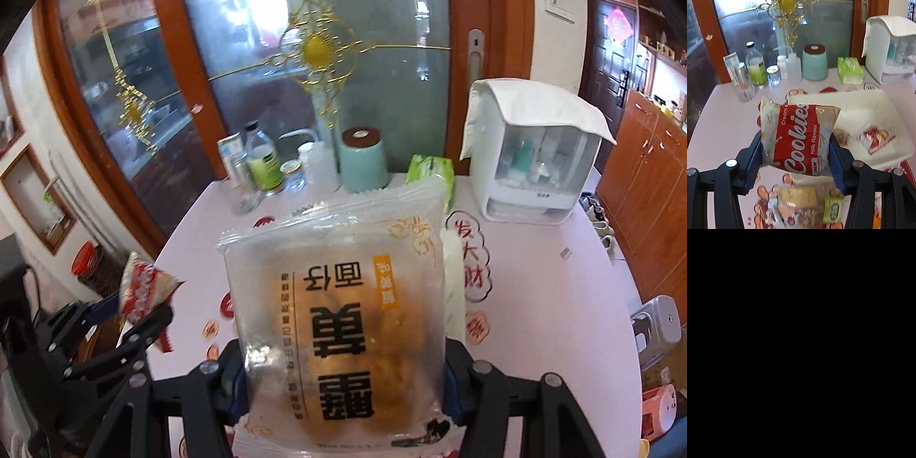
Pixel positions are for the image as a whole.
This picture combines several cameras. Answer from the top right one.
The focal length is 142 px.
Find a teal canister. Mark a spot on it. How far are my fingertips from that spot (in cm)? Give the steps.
Where the fingertips would meet: at (792, 137), depth ≈ 13.1 cm
Teal canister: at (815, 64), depth ≈ 55.0 cm
Forward = object depth - fingertip depth = 55.0 - 13.1 = 41.9 cm
Right of the fingertips ≈ 9.0 cm
Down from the fingertips ≈ -18.0 cm
Straight-line distance = √(forward² + right² + down²) = √(41.9² + 9.0² + (-18.0)²) = 46.5 cm
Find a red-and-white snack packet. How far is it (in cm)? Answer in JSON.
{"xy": [874, 138], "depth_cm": 33.4}
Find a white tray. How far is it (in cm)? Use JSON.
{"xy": [900, 152], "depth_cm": 29.6}
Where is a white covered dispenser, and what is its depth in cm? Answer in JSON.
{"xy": [895, 52], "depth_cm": 46.9}
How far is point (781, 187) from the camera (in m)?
0.291
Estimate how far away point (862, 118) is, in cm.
43.5
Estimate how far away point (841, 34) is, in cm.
60.0
